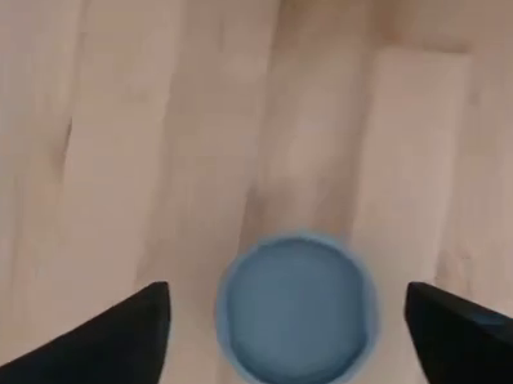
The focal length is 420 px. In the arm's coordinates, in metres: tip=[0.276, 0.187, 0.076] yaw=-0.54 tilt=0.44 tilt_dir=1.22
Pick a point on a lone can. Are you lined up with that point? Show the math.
Lone can: at (295, 311)
Spot straight below the gripper: (294, 284)
Offset right in the image ≈ 0.001 m
Offset up in the image ≈ -0.010 m
Image right, in the arm's axes = (cos(yaw), sin(yaw)) = (cos(-0.54), sin(-0.54)) = (0.858, -0.514)
Image up, in the arm's axes = (-sin(yaw), cos(yaw)) = (0.514, 0.858)
Move = offset right × image right + offset up × image up = 0.001 × (0.858, -0.514) + (-0.010) × (0.514, 0.858) = (-0.004, -0.009) m
Goal = tip + move = (0.276, 0.187) + (-0.004, -0.009) = (0.272, 0.178) m
Length of the move = √((-0.004)² + (-0.009)²) = 0.010 m
Lined up (within 0.02 m)? 0.010 < 0.02, so yes
